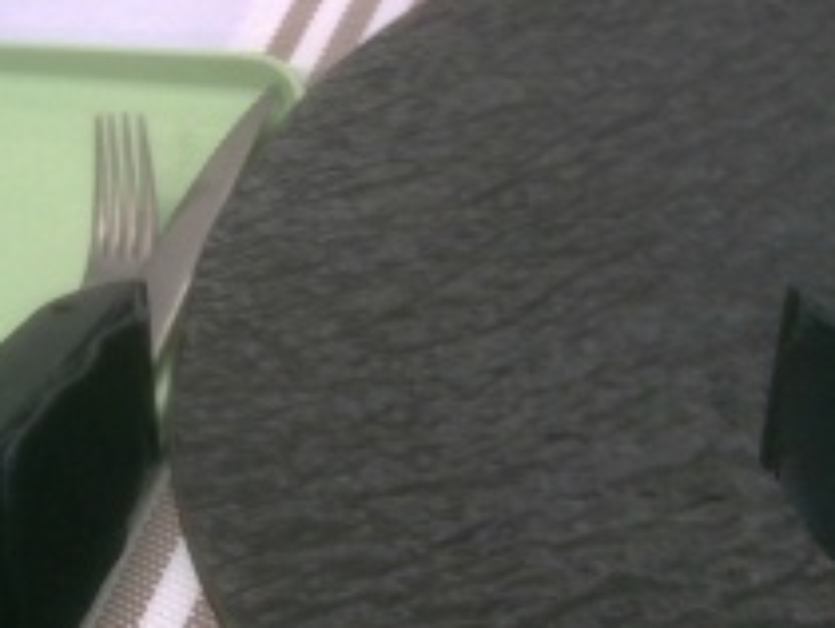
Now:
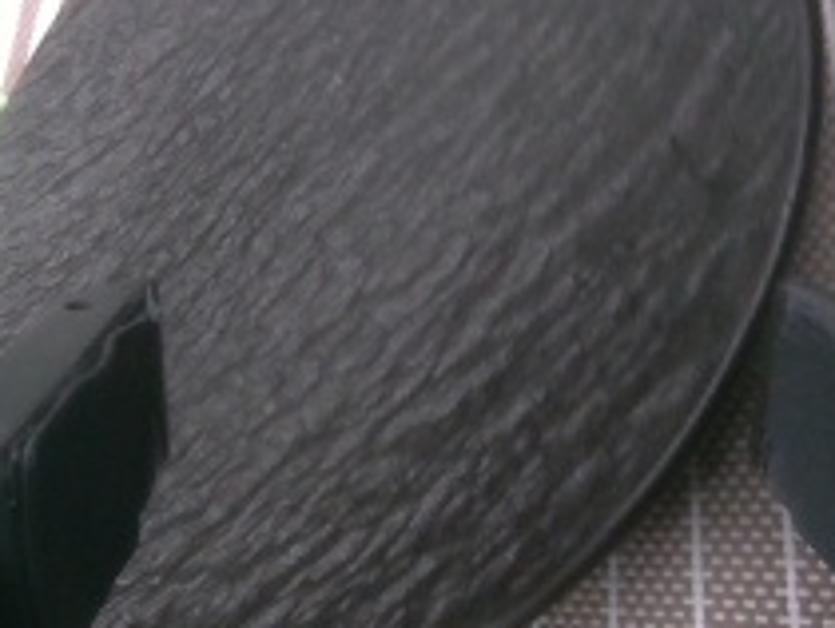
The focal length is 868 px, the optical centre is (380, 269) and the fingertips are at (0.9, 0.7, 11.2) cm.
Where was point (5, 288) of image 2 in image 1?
[268, 277]
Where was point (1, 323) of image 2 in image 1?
[257, 314]
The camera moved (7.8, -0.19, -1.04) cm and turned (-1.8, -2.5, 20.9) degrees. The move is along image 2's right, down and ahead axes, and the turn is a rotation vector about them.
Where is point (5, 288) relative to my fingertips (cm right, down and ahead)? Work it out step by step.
Same point in image 1: (268, 277)
Lens distortion: small
Corrected for the turn = (268, 277) rotated by (1.8, 2.5, -20.9) degrees = (311, 283)
Shift in x = 311 − 5 = 306 px
Pixels from centre = 311 − 380 = -69 px
Depth = (focal length × move right − pixels from centre × move ahead) ÷ shift = (868 × 7.8 − (-69) × (-1.04)) ÷ 306 = (6770.4 − 71.76) ÷ 306 = 6698.64 ÷ 306 = 21.9 cm
Right of the camera = (x − centre x) × depth ÷ focal length = (5 − 380) × 21.9 ÷ 868 = -9.5 cm
Down from the camera = (y − centre y) × depth ÷ focal length = (288 − 269) × 21.9 ÷ 868 = 0.5 cm
Offset = (right, down, depth) − fingertips = (-9.5, 0.5, 21.9) − (0.9, 0.7, 11.2) = (-10.4, -0.2, 10.7) cm
Between the fingers? no
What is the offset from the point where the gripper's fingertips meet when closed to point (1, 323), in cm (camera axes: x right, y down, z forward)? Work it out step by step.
Same point in image 1: (257, 314)
Lens distortion: small
Corrected for the turn = (257, 314) rotated by (1.8, 2.5, -20.9) degrees = (314, 321)
Shift in x = 314 − 1 = 313 px
Pixels from centre = 314 − 380 = -66 px
Depth = (focal length × move right − pixels from centre × move ahead) ÷ shift = (868 × 7.8 − (-66) × (-1.04)) ÷ 313 = (6770.4 − 68.64) ÷ 313 = 6701.76 ÷ 313 = 21.4 cm
Right of the camera = (x − centre x) × depth ÷ focal length = (1 − 380) × 21.4 ÷ 868 = -9.3 cm
Down from the camera = (y − centre y) × depth ÷ focal length = (323 − 269) × 21.4 ÷ 868 = 1.3 cm
Offset = (right, down, depth) − fingertips = (-9.3, 1.3, 21.4) − (0.9, 0.7, 11.2) = (-10.2, 0.6, 10.2) cm
Between the fingers? no
